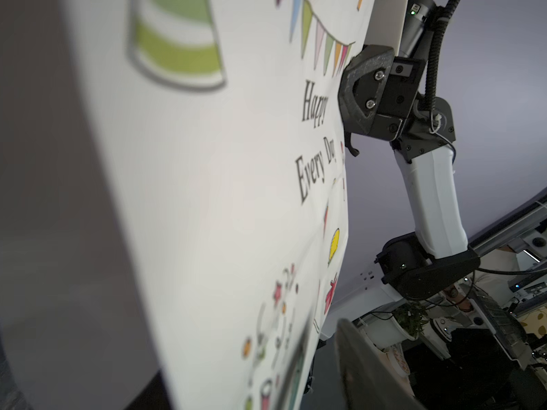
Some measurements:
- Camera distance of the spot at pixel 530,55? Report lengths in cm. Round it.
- Approx. 51 cm.
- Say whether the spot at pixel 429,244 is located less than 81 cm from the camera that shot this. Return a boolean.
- True
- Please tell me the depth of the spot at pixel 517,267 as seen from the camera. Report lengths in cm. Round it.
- Approx. 62 cm.
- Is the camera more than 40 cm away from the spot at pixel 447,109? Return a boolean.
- False
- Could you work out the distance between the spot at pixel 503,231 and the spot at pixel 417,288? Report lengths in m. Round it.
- Approx. 0.43 m.
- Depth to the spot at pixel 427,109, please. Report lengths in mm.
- Approx. 244 mm.
